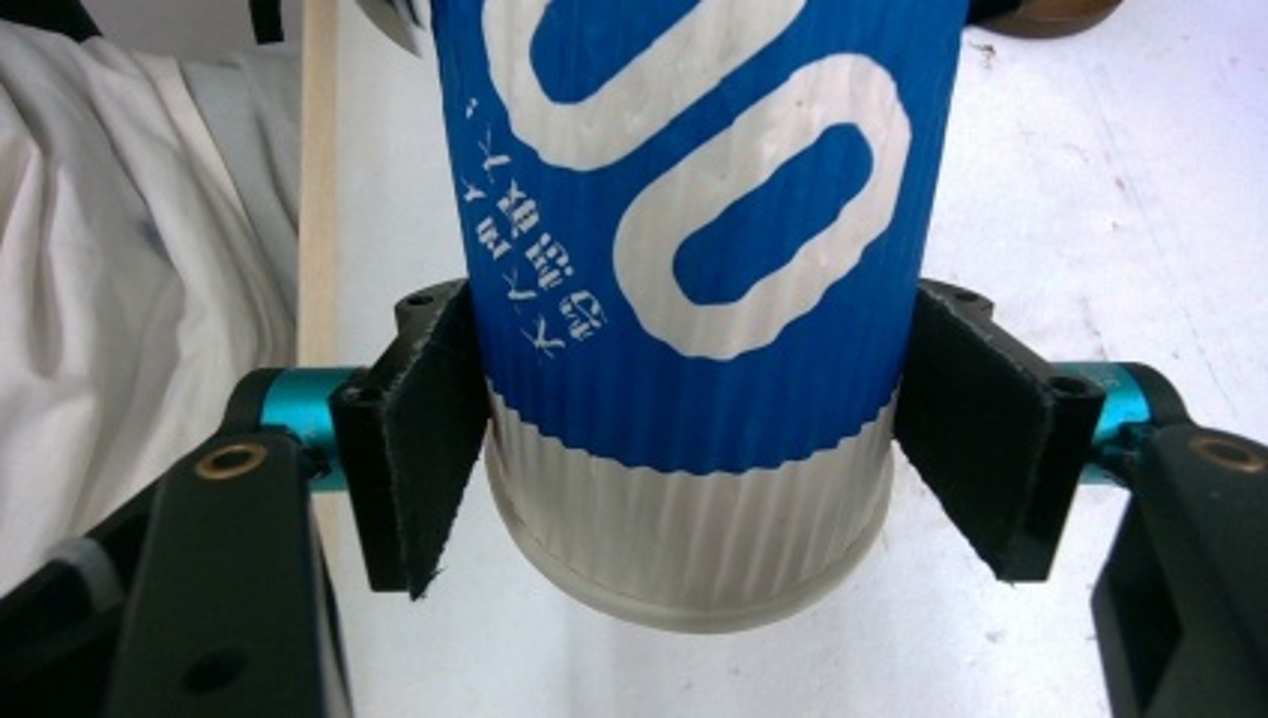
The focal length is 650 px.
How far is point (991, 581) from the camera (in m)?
0.201
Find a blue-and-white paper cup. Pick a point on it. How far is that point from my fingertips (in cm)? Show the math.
Where the fingertips would meet: pixel (685, 395), depth: about 11.2 cm
Blue-and-white paper cup: pixel (698, 142), depth: about 6.7 cm
Ahead = object depth - fingertip depth = 6.7 - 11.2 = -4.5 cm
Right of the fingertips: about -0.2 cm
Down from the fingertips: about -2.9 cm
Straight-line distance = sqrt(ahead^2 + right^2 + down^2) = sqrt((-4.5)^2 + (-0.2)^2 + (-2.9)^2) = 5.4 cm
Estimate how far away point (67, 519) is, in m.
0.212
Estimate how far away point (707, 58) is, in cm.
6.4
